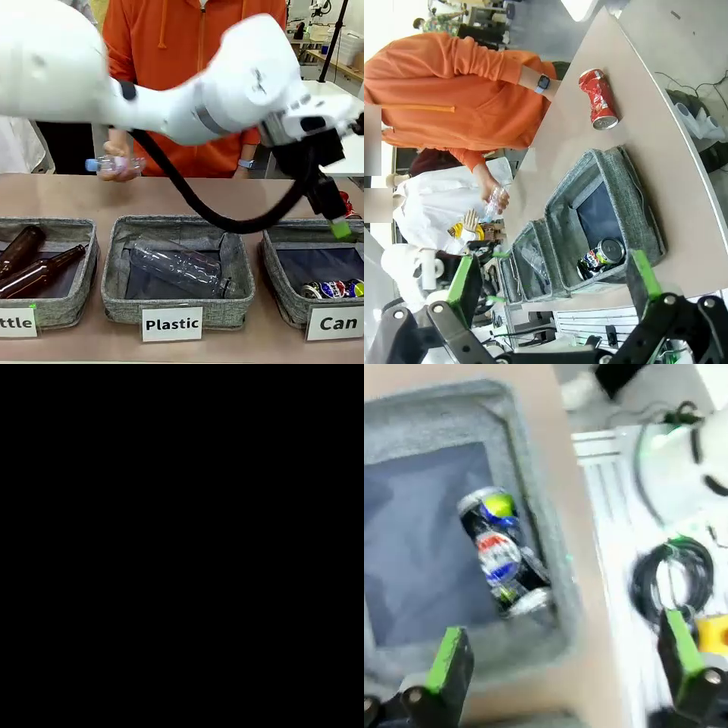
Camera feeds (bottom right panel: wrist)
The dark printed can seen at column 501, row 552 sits 31.8cm from the camera.
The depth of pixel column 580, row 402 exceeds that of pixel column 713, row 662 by 121.7cm.
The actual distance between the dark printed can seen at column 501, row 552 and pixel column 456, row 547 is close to 6.2cm.
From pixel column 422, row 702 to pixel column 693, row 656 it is 8.7cm.
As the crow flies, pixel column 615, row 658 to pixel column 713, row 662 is 30.0cm.
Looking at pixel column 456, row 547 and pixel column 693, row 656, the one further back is pixel column 456, row 547.
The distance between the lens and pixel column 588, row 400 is 135.6cm.
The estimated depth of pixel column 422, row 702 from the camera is 9.0cm.
